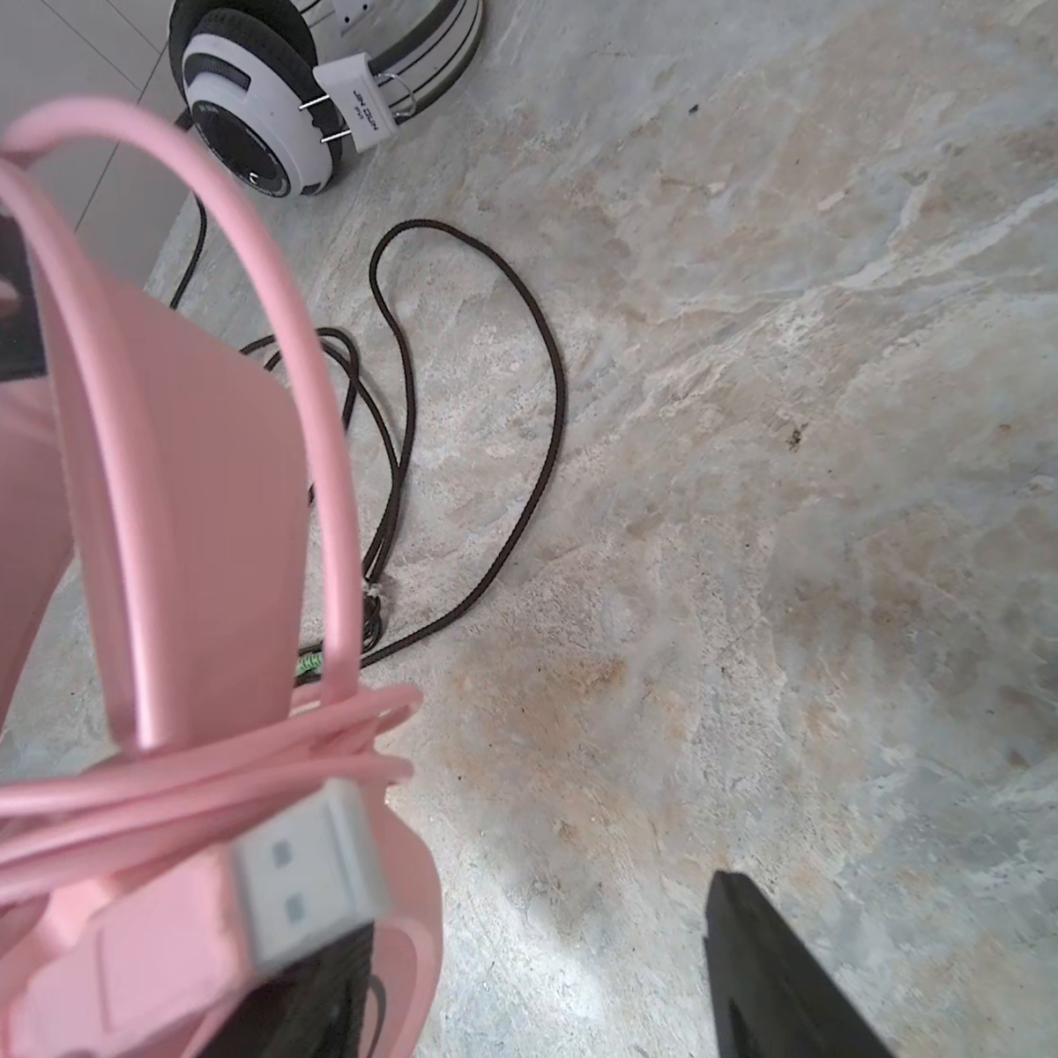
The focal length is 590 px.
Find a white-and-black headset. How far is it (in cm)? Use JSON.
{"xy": [277, 108], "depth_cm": 37.1}
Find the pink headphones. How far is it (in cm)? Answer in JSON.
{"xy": [18, 920], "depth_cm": 7.9}
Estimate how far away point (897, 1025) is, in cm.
18.1
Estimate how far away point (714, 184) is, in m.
0.28
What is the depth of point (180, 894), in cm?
6.8
